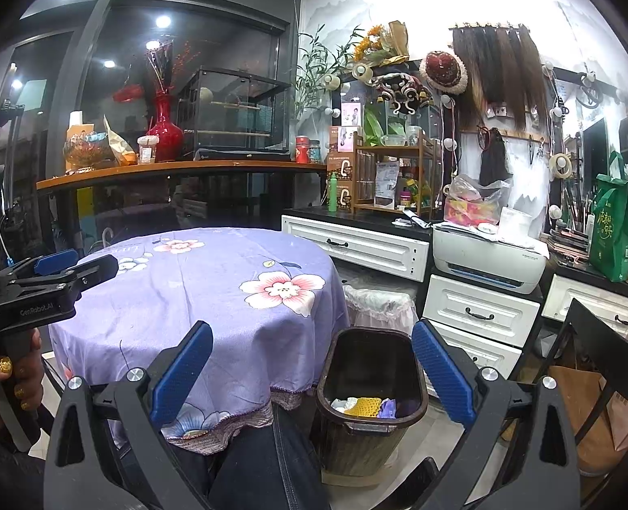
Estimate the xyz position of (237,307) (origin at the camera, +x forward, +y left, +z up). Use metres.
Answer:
(0.380, 0.123, -0.085)

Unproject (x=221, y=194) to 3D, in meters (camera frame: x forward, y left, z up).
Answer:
(2.283, 0.911, 0.593)

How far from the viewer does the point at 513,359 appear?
61.0 cm

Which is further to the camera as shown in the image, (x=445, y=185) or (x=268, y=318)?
(x=445, y=185)

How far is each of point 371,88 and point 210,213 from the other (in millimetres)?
1627

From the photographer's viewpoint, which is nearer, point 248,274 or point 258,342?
point 258,342

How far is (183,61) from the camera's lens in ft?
3.066

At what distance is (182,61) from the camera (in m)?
0.928

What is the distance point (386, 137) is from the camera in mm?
1079

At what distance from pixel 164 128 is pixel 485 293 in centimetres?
158.3

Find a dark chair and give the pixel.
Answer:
(595, 354)

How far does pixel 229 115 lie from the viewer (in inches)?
47.26

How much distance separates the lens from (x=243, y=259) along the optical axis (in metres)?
0.608

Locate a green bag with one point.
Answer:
(611, 232)

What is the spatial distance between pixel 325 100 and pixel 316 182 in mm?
585

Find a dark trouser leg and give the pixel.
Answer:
[263, 467]

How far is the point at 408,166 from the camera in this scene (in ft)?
3.572

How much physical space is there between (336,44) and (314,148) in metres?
0.778

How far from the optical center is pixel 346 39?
1129mm

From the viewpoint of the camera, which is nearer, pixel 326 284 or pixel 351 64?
pixel 326 284

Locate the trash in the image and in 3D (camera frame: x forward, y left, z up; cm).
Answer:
(366, 405), at (52.5, -13.0, -37.3)

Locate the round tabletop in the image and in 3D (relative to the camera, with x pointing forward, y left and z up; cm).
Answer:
(198, 281), at (46.1, 23.1, -5.4)

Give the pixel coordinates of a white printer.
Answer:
[490,265]
